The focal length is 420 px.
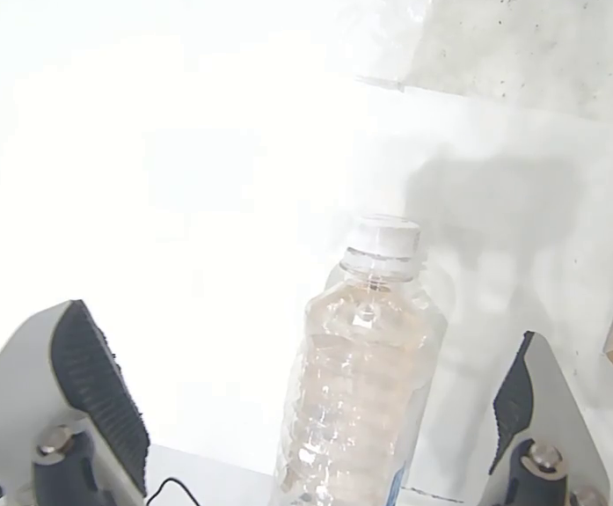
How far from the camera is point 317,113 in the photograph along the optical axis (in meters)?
0.202

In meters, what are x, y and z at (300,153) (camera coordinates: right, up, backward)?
(-0.003, 0.047, -0.208)

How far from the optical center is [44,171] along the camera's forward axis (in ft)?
0.811

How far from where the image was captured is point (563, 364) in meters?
0.196

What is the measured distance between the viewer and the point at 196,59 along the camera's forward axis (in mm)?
211

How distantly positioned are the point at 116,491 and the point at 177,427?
21.1 centimetres

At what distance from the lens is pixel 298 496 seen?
7.31 inches

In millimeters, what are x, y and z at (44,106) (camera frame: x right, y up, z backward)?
(-143, 80, -238)

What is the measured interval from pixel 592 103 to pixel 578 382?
12.7cm

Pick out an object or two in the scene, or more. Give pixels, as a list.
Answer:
- clear plastic water bottle (358, 417)

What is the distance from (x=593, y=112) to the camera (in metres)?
0.174

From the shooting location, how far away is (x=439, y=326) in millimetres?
208

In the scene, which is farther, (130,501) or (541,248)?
(541,248)

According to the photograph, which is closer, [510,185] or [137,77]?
[510,185]

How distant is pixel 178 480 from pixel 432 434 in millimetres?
1092

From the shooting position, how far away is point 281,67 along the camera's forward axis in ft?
0.663

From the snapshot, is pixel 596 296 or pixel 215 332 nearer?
pixel 596 296
